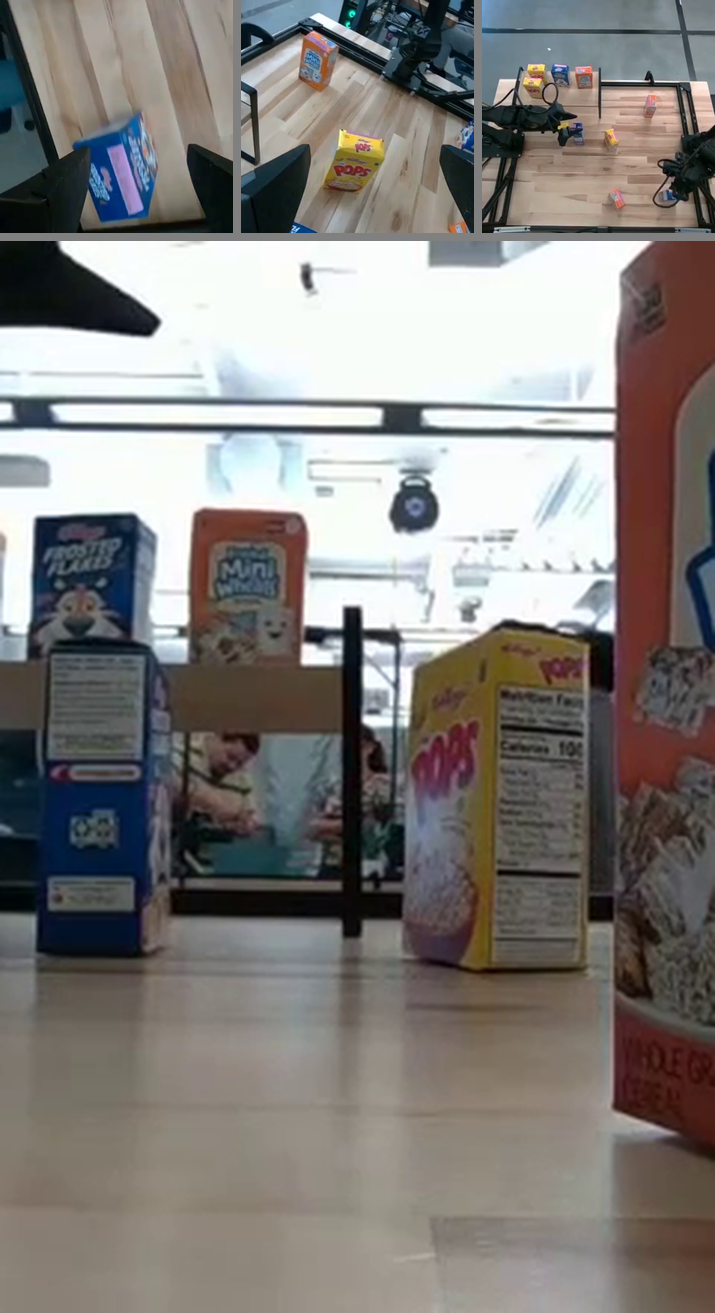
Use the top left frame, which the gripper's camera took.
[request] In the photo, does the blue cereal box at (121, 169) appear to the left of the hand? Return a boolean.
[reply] True
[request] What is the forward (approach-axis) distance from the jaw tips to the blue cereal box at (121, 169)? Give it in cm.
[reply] Roughly 4.1 centimeters.
